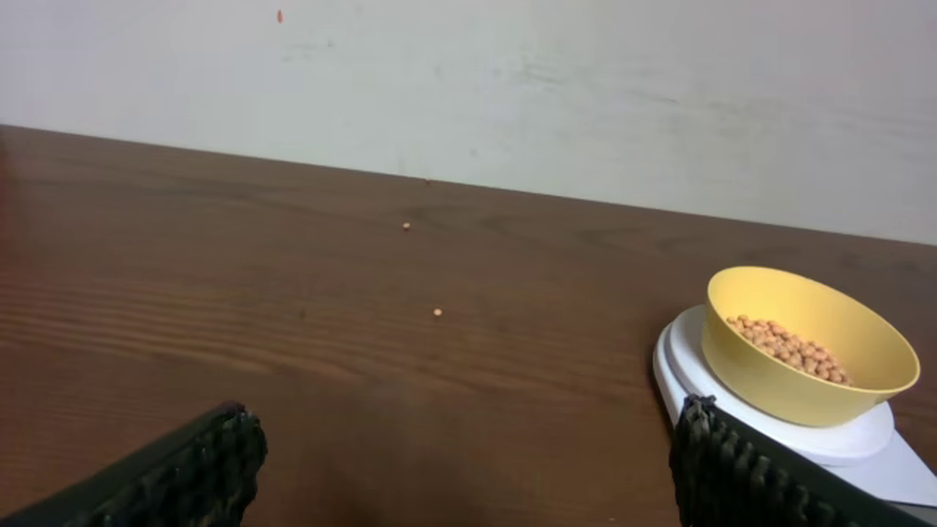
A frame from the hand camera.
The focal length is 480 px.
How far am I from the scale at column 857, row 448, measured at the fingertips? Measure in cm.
About 29.9 centimetres.
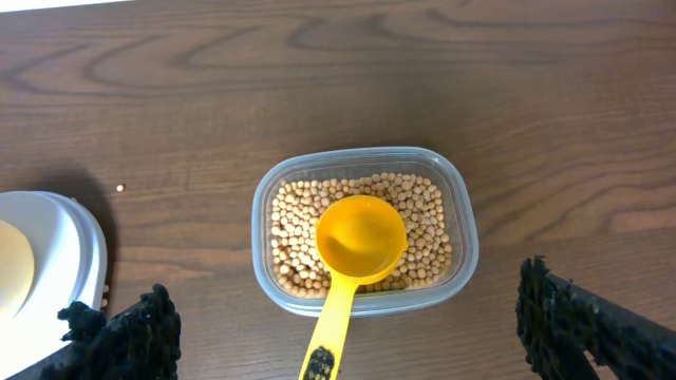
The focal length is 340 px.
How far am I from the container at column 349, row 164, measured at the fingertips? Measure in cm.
About 18.5 centimetres.
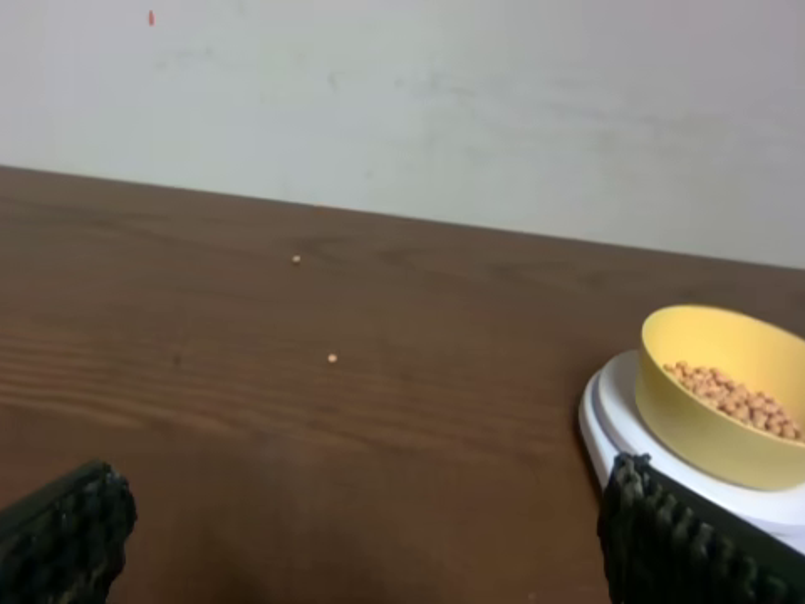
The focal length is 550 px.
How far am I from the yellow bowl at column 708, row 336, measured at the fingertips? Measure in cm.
About 33.5 centimetres.
